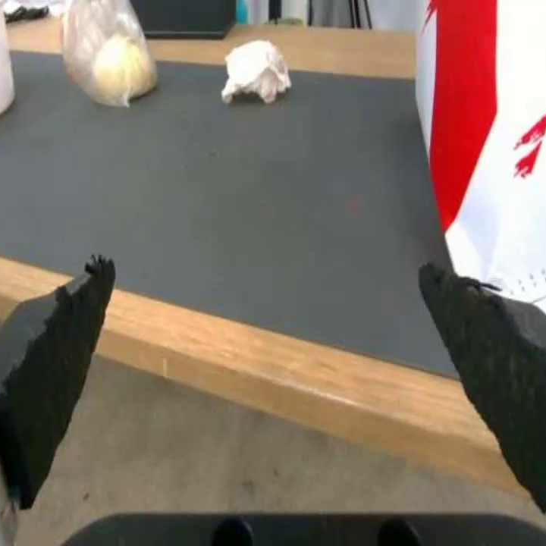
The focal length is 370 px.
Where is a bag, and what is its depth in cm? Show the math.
Location: (108, 61)
Edge pixels: (63, 53), (149, 53)
Size in pixels = 149 - 63 = 86 px
Real size ~ 9.9 cm
Distance = focal length * real size / size in pixels = 370 * 9.9 / 86 = 42.6 cm
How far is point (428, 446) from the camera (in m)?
0.178
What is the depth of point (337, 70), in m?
0.512
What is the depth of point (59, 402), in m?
0.089
